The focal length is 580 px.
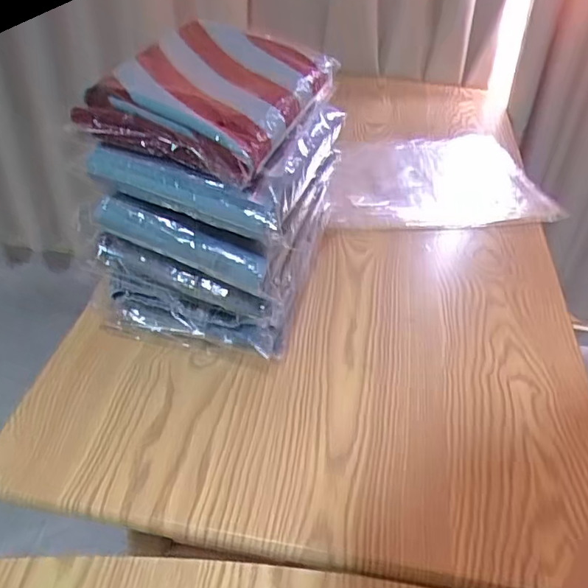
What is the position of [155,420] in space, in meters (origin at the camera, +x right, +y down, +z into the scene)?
(-0.137, 0.125, 0.571)

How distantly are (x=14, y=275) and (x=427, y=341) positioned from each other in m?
1.622

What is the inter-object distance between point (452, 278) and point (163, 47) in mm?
462

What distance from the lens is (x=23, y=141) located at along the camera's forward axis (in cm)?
152.3

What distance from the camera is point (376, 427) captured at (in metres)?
0.593

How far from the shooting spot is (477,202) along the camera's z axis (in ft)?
3.234

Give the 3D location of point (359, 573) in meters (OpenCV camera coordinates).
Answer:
(0.055, 0.233, 0.483)

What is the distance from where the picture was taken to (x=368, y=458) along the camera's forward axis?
0.561 m

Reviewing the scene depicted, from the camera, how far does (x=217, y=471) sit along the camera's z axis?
540mm

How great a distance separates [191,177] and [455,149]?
0.757m

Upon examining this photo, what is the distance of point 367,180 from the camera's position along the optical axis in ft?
3.324

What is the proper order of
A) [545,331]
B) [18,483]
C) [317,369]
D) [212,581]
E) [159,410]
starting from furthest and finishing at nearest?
[545,331] > [317,369] > [159,410] > [18,483] > [212,581]

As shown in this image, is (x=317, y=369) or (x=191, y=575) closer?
(x=191, y=575)

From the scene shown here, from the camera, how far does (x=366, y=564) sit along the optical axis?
0.481 m

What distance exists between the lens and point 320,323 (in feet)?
2.281

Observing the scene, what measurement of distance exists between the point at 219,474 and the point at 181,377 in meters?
0.128

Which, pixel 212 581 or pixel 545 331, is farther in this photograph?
pixel 545 331

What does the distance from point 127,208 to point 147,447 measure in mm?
225

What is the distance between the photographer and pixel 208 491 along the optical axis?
1.719 ft

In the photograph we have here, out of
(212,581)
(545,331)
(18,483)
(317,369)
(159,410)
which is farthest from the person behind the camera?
(545,331)

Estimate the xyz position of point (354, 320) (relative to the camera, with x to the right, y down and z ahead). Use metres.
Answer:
(0.073, 0.032, 0.704)

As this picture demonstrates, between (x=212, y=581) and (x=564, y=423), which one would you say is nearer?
(x=212, y=581)

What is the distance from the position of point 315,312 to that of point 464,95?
0.890 m
